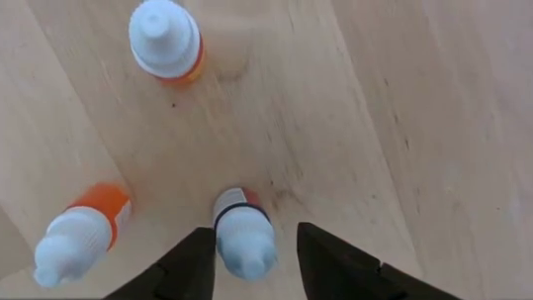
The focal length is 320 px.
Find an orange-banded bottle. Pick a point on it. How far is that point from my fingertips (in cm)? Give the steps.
Where the fingertips would meet: at (257, 234), depth ≈ 10.9 cm
Orange-banded bottle: at (165, 40), depth ≈ 6.7 cm
Ahead = object depth - fingertip depth = 6.7 - 10.9 = -4.2 cm
Right of the fingertips ≈ -2.3 cm
Down from the fingertips ≈ -4.8 cm
Total distance = sqrt(ahead^2 + right^2 + down^2) = sqrt((-4.2)^2 + (-2.3)^2 + (-4.8)^2) = 6.8 cm
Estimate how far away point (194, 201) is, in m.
0.119
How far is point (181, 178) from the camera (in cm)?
11.7
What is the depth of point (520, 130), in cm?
11.7
